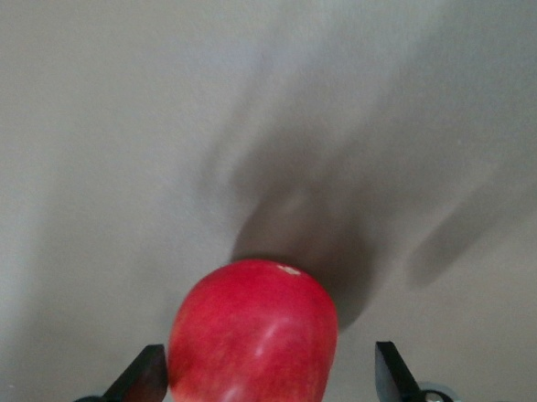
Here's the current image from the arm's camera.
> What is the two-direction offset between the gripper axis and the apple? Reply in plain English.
Pointing the fingers straight at the apple calls for a shift of 0.2 in to the left and 0.8 in up.
